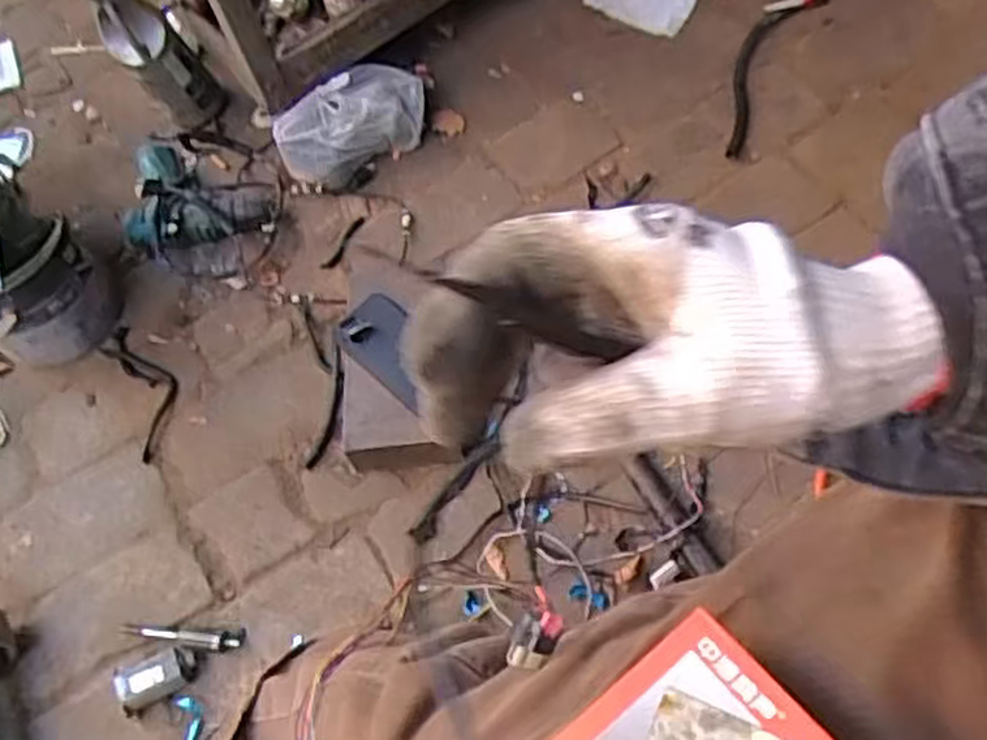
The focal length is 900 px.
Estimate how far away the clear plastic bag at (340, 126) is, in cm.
111.2
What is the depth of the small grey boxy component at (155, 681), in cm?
84.2
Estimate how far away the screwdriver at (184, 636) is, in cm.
86.0
